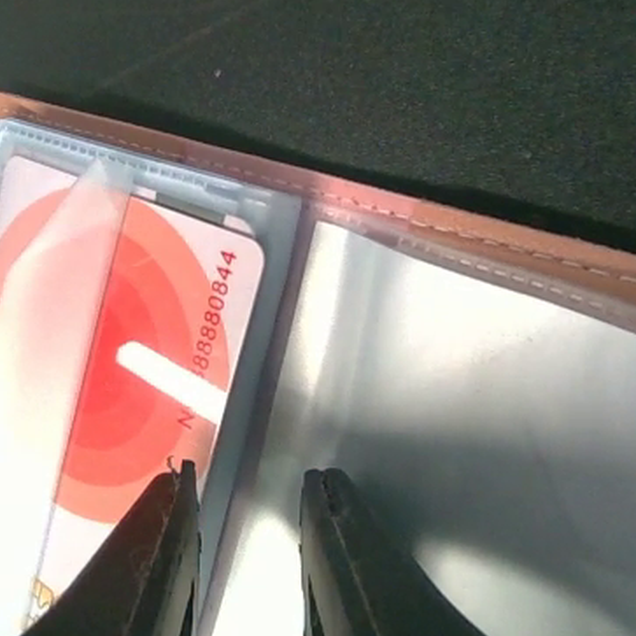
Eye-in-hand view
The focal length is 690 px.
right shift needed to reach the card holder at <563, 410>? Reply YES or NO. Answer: YES
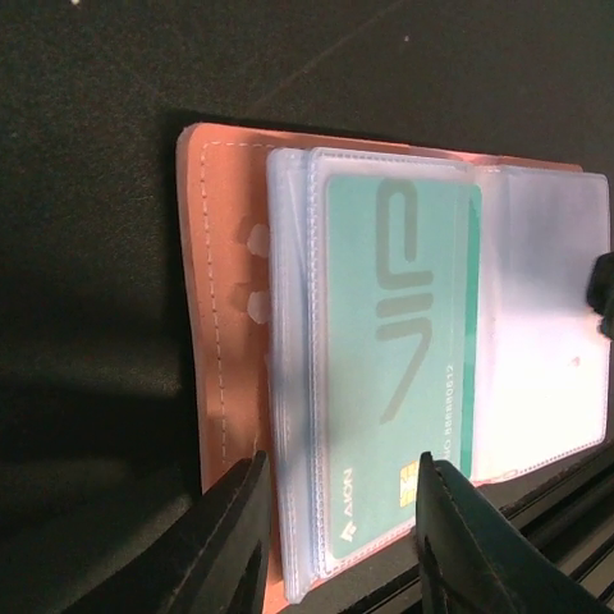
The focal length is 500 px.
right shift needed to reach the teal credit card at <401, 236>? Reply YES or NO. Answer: YES
